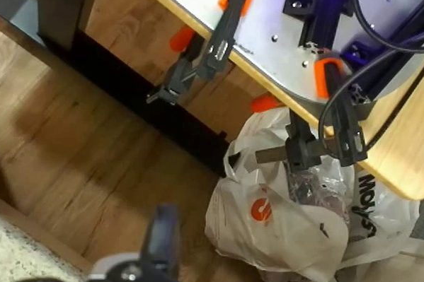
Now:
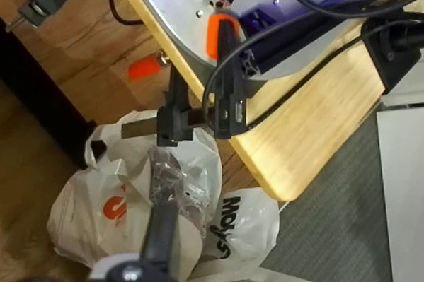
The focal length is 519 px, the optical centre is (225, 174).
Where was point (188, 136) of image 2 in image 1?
[317, 162]
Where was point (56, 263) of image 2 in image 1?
[219, 264]
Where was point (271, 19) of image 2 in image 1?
[370, 48]
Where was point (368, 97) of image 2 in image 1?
out of view
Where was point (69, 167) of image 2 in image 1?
[212, 178]
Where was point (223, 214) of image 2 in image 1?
[361, 193]
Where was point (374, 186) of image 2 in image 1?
out of view
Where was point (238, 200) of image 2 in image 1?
[373, 175]
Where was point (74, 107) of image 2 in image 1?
[204, 125]
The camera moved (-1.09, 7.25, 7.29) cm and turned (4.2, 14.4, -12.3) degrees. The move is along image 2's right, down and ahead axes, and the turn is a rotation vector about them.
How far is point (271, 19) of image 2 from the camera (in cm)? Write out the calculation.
Match in image 1: (370, 48)
Lens distortion: small
Corrected for the turn = (370, 48) rotated by (-4.2, -14.4, 12.3) degrees = (254, 110)
Parallax in y = 110 - 19 = 91 px
Pixels from centre = 110 - 174 = -64 px
Depth = (focal length × move down - pixels from centre × move ahead) / parallax = (519 × 7.25 - (-64) × 7.29) / 91 = (3762.75 - (-466.56)) / 91 = 4229.31 / 91 = 46.5 cm
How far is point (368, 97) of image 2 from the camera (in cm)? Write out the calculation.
Match in image 1: out of view, so can't triangulate
Estimated depth ≈ 57.4 cm
